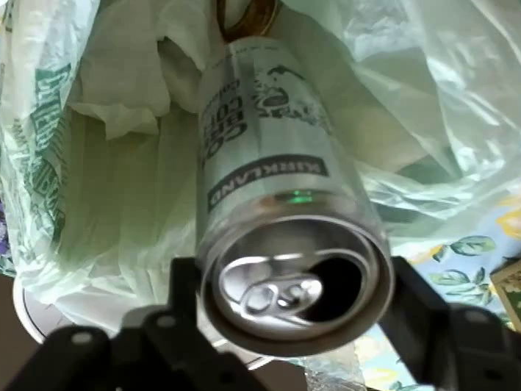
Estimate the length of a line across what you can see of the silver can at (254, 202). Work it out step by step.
True size ≈ 4.9 cm
Endpoints: (198, 218), (357, 175)
Apparent size = √((357 − 198)² + (218 − 175)²) = 165 px
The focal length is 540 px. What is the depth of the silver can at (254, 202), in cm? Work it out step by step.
Distance = focal length × true size / apparent size = 540 × 4.9 / 165 = 16.0 cm
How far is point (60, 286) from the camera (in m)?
0.332
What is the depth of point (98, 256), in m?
0.334
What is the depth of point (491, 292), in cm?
71.3
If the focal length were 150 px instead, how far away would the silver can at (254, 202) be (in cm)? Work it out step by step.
Distance = focal length × true size / apparent size = 150 × 4.9 / 165 = 4.5 cm
